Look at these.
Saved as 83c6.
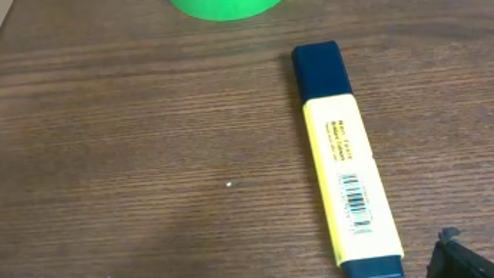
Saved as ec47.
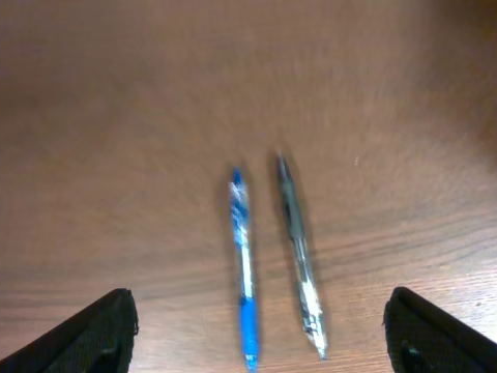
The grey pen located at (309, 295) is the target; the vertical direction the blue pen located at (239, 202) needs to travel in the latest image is down.
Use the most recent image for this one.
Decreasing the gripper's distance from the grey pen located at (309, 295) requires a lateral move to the right.
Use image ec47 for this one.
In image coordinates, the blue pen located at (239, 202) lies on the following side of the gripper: left.
